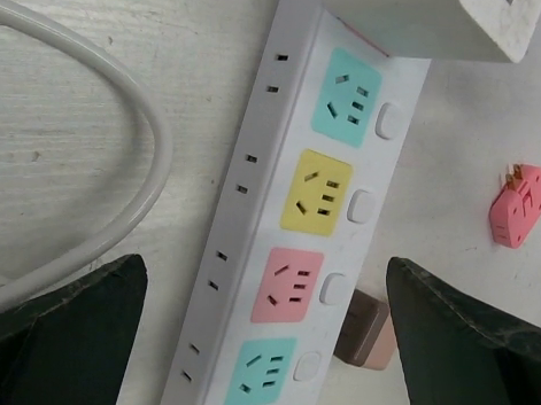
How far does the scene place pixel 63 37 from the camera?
144 mm

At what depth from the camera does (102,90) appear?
15.7cm

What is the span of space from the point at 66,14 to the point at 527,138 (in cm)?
37.4

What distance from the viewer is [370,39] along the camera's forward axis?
0.184m

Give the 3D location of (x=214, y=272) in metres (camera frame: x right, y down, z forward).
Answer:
(-0.023, 0.029, 0.189)

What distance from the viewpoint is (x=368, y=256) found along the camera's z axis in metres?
0.281

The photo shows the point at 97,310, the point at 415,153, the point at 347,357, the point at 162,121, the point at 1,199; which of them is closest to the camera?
the point at 97,310

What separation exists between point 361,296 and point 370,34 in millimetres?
152

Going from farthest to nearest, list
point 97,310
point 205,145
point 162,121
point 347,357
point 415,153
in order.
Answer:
point 415,153, point 347,357, point 205,145, point 162,121, point 97,310

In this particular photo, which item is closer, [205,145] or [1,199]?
[1,199]

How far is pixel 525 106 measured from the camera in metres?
0.364

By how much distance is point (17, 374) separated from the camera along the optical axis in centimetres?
8.0

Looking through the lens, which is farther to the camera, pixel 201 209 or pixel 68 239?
pixel 201 209

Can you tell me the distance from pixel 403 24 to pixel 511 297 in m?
0.404

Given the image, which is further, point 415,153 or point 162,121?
point 415,153

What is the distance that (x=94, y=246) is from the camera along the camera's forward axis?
0.148m

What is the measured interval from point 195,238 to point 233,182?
3.0 cm

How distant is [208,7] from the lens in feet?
0.567

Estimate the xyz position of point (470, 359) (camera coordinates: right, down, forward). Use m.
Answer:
(0.037, 0.029, 0.082)

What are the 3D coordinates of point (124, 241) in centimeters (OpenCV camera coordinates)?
(-5.6, 1.5, 17.6)

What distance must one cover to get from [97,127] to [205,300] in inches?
3.18

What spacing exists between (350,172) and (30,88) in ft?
0.421

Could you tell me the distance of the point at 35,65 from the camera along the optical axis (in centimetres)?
14.2
